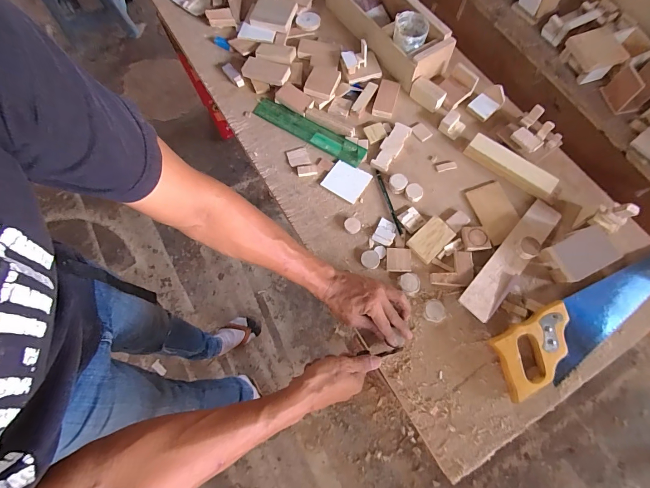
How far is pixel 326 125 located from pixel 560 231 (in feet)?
1.55

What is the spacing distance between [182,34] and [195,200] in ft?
1.99

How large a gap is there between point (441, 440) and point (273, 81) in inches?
27.48

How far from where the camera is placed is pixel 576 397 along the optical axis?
1146 mm

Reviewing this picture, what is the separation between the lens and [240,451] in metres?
0.37

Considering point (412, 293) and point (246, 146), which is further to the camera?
point (246, 146)

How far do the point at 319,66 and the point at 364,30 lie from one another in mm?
139

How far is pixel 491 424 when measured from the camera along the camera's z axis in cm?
48.5

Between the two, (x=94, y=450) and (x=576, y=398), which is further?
(x=576, y=398)

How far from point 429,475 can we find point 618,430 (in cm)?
69.7

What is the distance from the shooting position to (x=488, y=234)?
55.7 centimetres

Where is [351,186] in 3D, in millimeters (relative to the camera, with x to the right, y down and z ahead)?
(50, -109, 594)

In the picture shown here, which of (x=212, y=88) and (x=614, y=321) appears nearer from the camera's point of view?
(x=614, y=321)

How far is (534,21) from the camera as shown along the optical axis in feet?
2.18

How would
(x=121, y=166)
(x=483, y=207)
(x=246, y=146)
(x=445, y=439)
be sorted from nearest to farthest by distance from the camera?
(x=121, y=166) < (x=445, y=439) < (x=483, y=207) < (x=246, y=146)

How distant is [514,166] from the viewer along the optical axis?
57.3 cm

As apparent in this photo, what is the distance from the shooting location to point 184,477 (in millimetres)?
330

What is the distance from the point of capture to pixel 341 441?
3.832 ft

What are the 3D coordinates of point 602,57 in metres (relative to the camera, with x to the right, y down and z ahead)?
(0.534, -0.359, 0.585)

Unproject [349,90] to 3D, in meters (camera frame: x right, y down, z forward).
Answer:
(0.051, -0.322, 0.652)

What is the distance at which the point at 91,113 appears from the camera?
23.3 centimetres

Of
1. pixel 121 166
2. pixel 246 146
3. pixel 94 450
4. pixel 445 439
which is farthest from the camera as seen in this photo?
pixel 246 146

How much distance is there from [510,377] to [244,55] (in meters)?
0.79
